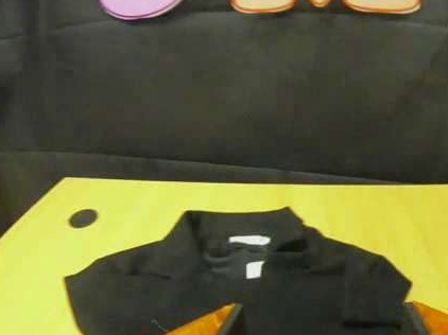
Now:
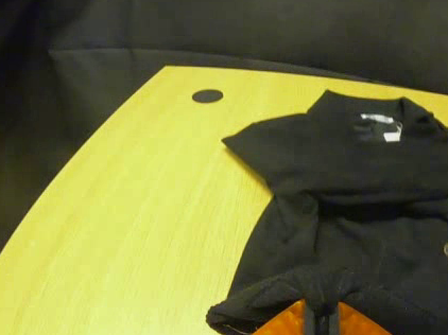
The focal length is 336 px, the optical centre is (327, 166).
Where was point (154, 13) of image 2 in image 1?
[63, 113]
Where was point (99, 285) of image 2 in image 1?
out of view
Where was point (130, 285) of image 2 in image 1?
out of view
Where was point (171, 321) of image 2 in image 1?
out of view
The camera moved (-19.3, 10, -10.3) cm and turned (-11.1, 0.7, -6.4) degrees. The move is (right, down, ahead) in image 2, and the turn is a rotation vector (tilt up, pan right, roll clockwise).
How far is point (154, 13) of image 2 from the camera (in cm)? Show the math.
Same point in image 1: (63, 113)
Lens distortion: too large to triangulate
Depth ≈ 67.0 cm
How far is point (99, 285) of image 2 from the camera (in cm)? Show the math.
Same point in image 1: out of view, so can't triangulate
Depth ≈ 21.0 cm
